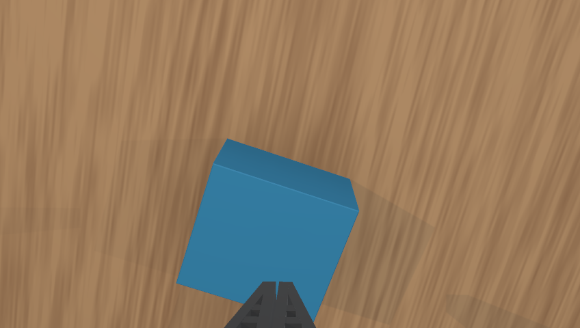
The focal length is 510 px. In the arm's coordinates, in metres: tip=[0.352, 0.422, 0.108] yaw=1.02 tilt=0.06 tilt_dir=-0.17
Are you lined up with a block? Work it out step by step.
Block: pixel (268, 226)
Going straight down, the gripper lands at: (282, 239)
Offset right in the image ~ -0.005 m
Offset up in the image ~ 0.005 m
Image right, in the arm's axes = (cos(yaw), sin(yaw)) = (cos(1.02), sin(1.02)) = (0.523, 0.852)
Image up, in the arm's axes = (-sin(yaw), cos(yaw)) = (-0.852, 0.523)
Move = offset right * image right + offset up * image up = -0.005 * (0.523, 0.852) + 0.005 * (-0.852, 0.523) = (-0.007, -0.002) m
New position = tip + move = (0.352, 0.422) + (-0.007, -0.002) = (0.345, 0.420) m
Distance to move = sqrt((-0.007)**2 + (-0.002)**2) = 0.007 m
Lined up (within 0.02 m)? 0.007 < 0.02, so yes
